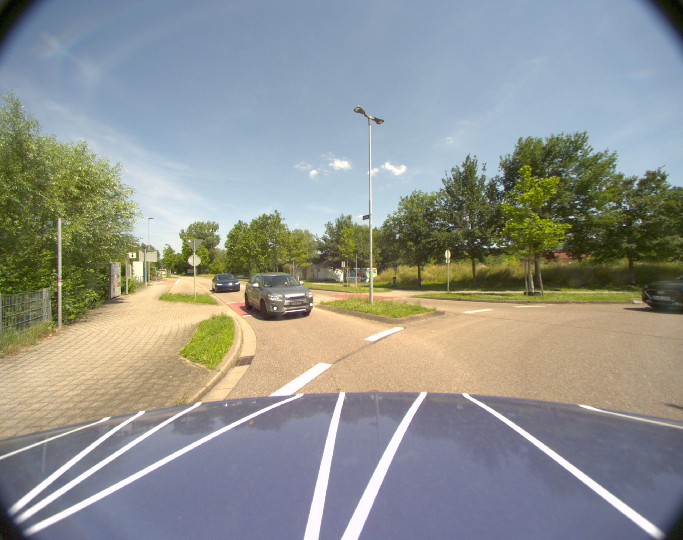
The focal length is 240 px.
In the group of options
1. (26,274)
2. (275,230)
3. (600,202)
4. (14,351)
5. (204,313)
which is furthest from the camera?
(275,230)

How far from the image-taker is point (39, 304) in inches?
234

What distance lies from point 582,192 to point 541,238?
939cm

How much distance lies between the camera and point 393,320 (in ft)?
24.5

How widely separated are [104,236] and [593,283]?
3355cm

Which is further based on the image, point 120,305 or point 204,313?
point 120,305

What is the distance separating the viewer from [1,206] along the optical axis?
6179 millimetres

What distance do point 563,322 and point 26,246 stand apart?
15.9 metres

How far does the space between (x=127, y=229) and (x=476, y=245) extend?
22.2 metres

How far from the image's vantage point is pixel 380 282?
1290 inches

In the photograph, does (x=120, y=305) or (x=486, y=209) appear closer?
(x=120, y=305)

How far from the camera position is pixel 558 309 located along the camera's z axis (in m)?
10.3

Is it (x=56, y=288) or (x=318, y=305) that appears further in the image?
(x=318, y=305)

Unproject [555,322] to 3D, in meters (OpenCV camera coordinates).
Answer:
(6.67, 1.55, 7.53)

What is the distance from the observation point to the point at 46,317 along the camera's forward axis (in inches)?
246

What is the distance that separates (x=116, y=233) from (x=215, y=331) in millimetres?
8107

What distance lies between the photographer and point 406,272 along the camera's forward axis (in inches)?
1236

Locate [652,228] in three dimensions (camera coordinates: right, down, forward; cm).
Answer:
(2286, -326, 1768)

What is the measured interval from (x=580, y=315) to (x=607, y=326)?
210 cm

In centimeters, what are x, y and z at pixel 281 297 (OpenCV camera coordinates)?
(-202, 82, 793)

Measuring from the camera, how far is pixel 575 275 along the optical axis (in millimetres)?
22000

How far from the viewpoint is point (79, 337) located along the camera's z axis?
6.18m

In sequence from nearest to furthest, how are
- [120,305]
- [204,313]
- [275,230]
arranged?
[204,313]
[120,305]
[275,230]
